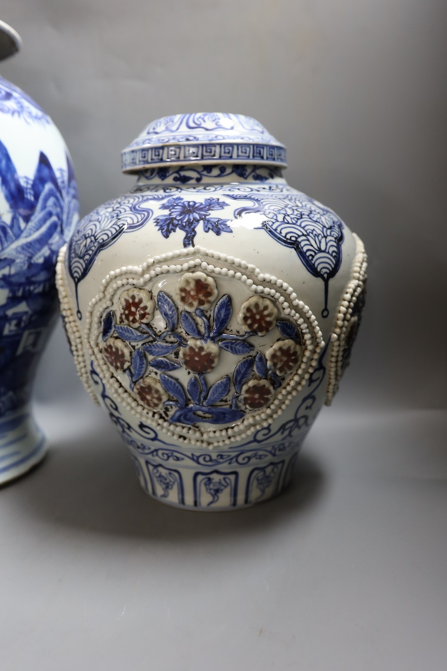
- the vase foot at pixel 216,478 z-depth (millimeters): 1030
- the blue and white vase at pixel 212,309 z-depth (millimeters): 919
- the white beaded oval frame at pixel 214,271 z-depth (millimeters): 912
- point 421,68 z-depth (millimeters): 1245
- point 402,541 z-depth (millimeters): 992
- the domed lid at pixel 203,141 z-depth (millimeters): 987
